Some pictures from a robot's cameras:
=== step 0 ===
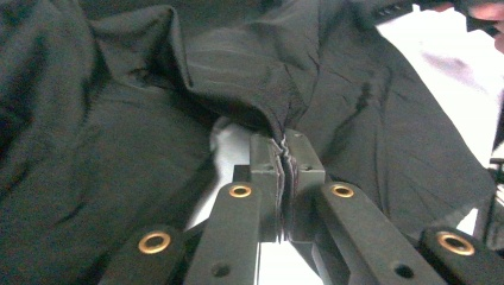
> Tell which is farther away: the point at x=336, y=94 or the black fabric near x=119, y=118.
The point at x=336, y=94.
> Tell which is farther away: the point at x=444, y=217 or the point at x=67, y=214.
The point at x=444, y=217.
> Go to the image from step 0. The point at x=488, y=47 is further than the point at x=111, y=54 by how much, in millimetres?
101 mm.
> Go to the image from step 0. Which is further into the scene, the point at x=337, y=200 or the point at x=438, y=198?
The point at x=438, y=198.
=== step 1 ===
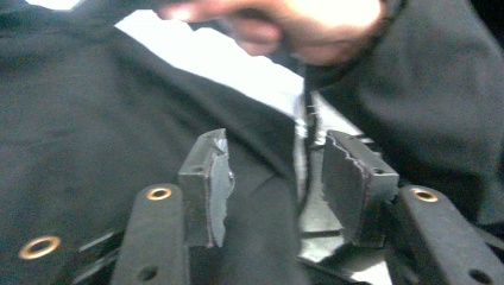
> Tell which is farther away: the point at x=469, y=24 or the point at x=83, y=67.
The point at x=83, y=67.
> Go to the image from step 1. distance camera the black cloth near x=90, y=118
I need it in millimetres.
176 mm.
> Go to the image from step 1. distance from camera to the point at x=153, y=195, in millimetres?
71 mm.
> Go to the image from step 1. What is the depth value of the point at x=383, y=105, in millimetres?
176 mm.
